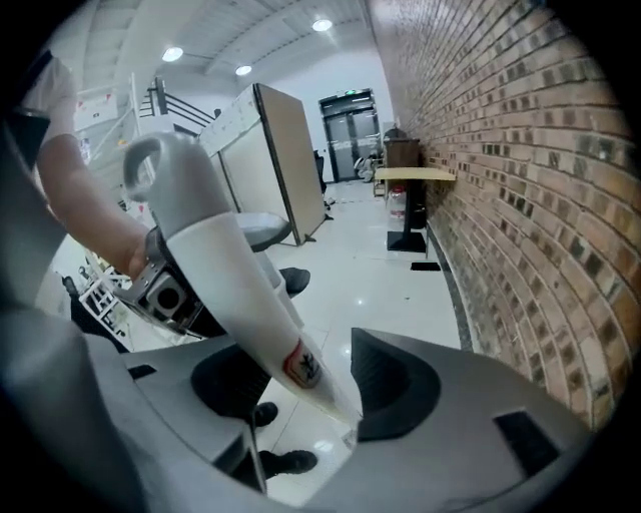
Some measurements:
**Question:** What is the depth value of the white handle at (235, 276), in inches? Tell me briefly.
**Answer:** In this image, the depth of the white handle at (235, 276) is roughly 2.3 inches.

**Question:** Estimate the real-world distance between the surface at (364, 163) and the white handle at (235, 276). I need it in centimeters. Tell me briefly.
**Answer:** Going straight from the surface at (364, 163) to the white handle at (235, 276) covers 546.8 centimeters.

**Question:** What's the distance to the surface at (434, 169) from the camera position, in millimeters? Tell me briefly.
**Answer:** Along the camera's viewing axis, the surface at (434, 169) is 1065 millimeters out.

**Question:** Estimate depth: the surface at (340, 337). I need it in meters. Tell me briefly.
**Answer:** Along the camera's viewing axis, the surface at (340, 337) is 0.808 meters out.

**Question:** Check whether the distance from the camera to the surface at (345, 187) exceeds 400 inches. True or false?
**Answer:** False.

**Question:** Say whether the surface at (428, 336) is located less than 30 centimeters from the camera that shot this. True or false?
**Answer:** False.

